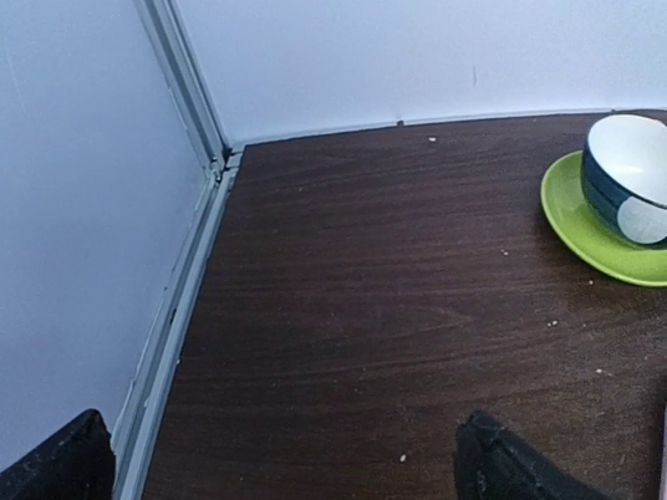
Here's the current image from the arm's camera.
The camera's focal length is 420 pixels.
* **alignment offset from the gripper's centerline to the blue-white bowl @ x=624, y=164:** 27.1 cm right; 2.5 cm up
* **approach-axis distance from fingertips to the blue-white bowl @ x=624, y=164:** 19.0 cm
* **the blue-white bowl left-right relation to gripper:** right
